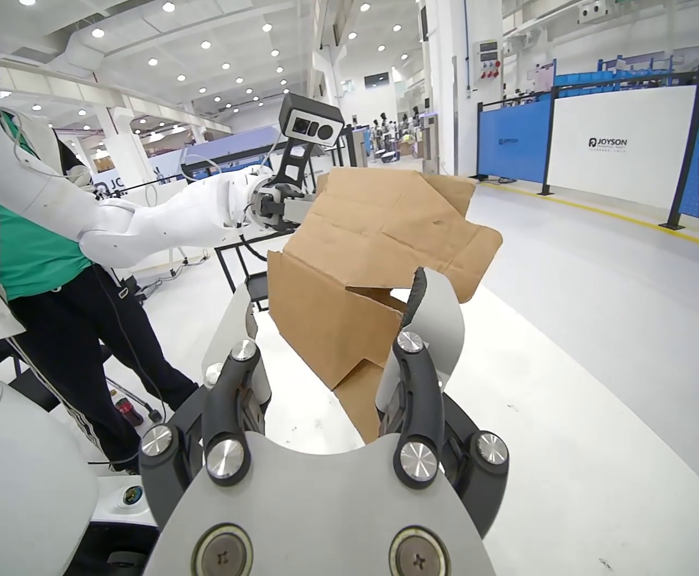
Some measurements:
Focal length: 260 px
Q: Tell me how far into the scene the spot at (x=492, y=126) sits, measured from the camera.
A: 3.508 meters
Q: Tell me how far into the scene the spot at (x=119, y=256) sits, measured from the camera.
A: 0.472 meters
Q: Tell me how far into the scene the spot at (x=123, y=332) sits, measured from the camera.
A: 0.869 meters
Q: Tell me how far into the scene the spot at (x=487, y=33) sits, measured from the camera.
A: 3.130 meters
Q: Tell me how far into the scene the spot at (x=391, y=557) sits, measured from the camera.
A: 0.046 meters
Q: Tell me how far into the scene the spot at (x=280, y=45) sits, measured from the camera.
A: 4.811 meters
